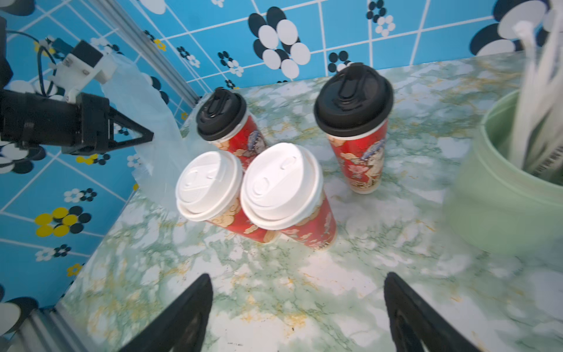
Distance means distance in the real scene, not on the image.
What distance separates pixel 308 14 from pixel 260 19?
124 millimetres

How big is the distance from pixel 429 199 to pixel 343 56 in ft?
1.242

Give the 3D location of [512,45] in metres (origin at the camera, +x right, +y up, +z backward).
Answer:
(0.428, 0.232, -0.381)

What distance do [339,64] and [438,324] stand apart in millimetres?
555

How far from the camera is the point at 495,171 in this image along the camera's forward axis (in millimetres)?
169

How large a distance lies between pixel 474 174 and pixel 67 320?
75.9 cm

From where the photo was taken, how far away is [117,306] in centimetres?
39.7

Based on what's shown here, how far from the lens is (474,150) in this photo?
19.2cm

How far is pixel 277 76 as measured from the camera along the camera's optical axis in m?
0.605

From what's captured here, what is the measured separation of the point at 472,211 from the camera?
0.221 metres

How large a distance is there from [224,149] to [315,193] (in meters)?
0.197

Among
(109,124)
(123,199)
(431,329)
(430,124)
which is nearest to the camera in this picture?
(431,329)

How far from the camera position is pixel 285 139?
47.2 centimetres

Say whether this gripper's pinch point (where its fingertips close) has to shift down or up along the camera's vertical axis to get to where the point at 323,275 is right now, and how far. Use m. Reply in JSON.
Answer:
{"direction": "down", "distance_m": 0.094}

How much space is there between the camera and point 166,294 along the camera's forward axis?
37.1 cm

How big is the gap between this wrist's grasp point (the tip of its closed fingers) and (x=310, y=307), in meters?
0.228

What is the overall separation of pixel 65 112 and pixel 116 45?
18.63 inches

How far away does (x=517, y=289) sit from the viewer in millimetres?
221

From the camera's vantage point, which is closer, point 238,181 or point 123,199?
point 238,181

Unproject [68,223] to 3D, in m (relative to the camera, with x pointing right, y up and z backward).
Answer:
(-0.596, -0.127, -0.522)

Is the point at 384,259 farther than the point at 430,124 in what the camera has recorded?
No

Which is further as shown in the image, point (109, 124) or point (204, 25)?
point (204, 25)

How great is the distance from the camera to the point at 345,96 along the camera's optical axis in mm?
211

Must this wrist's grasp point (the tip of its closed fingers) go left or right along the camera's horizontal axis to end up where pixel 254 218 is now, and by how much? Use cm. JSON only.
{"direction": "left", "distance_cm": 3.7}

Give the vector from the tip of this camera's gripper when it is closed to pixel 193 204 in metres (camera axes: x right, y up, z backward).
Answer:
(-0.109, 0.018, -0.120)

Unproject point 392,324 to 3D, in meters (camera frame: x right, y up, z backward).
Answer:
(0.044, -0.064, -0.088)

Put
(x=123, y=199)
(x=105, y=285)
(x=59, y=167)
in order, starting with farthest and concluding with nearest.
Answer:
(x=123, y=199), (x=59, y=167), (x=105, y=285)
